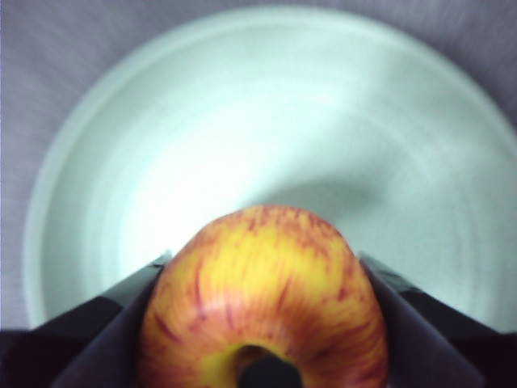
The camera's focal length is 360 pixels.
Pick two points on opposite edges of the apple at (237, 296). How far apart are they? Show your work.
Actual span ≈ 5.5 cm
Edges: (152, 296), (374, 296)
Span in pixels = 374 − 152 = 222 px
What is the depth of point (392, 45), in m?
0.137
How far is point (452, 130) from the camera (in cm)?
14.9
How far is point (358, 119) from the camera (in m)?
0.153
